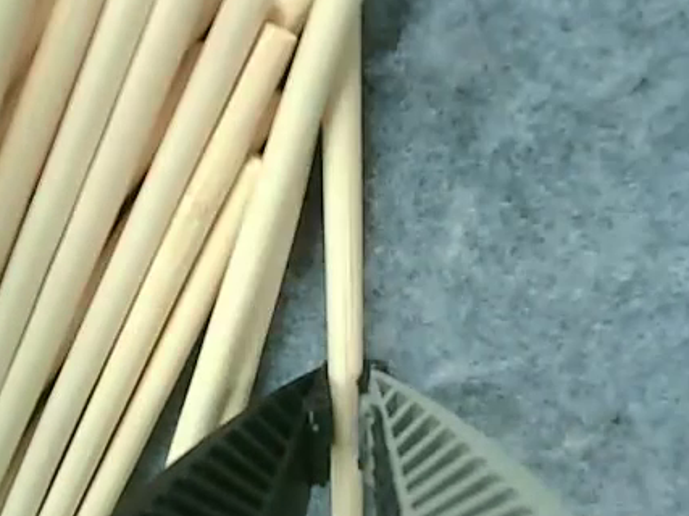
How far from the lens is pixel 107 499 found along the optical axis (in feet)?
0.421

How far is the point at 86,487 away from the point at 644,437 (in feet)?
0.315

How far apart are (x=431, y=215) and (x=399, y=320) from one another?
1.8cm

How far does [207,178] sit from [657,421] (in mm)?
81

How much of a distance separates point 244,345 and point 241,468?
0.022 meters

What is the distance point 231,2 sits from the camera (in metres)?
0.099

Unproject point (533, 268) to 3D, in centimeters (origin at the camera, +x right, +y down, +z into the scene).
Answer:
(2.9, 0.2, 11.2)

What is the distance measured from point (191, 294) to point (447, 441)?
1.79 inches

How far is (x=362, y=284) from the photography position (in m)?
0.117

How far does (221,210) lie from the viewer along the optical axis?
0.111 meters

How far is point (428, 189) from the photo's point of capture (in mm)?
111

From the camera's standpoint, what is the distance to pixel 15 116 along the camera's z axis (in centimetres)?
11.1

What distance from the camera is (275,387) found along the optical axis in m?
0.123

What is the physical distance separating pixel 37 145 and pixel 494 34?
69 millimetres

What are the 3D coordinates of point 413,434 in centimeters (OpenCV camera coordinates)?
(1.0, 2.6, 10.7)

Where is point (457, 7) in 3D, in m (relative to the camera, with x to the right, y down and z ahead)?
(0.016, -0.035, 0.102)

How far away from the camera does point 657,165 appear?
0.346ft

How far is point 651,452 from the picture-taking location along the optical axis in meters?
0.119
